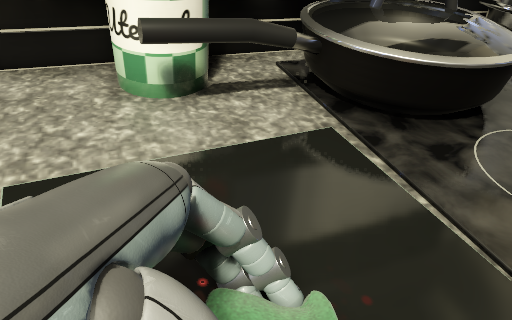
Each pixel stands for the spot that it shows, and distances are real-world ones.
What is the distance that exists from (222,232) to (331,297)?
10.6 centimetres

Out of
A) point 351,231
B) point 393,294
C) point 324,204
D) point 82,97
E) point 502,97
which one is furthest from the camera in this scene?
point 502,97

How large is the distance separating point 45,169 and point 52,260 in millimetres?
298

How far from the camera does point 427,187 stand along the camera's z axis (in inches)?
13.43

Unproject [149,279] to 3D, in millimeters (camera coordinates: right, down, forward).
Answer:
(-24, 27, 89)

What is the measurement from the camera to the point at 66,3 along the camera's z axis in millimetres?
475

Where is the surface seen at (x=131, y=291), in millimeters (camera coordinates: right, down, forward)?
(-26, 28, 84)

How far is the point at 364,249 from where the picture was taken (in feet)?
0.901

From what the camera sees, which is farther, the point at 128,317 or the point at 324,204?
the point at 324,204

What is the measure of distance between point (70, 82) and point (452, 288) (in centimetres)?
45.4

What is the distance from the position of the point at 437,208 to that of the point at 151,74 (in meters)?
0.322

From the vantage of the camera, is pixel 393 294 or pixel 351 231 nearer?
pixel 393 294

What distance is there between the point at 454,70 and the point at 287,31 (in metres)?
0.172

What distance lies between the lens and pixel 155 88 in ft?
1.483

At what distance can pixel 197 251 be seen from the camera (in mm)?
203

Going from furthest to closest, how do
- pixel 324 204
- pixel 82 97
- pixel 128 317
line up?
pixel 82 97
pixel 324 204
pixel 128 317

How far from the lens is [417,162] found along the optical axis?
1.224 ft

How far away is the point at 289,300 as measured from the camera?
7.89 inches

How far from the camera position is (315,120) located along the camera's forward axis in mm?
441

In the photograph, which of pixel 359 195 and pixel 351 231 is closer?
pixel 351 231

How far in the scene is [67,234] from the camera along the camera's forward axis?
0.080 m

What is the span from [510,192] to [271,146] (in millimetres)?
214

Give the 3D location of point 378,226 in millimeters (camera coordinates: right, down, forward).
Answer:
(92, 50, 295)
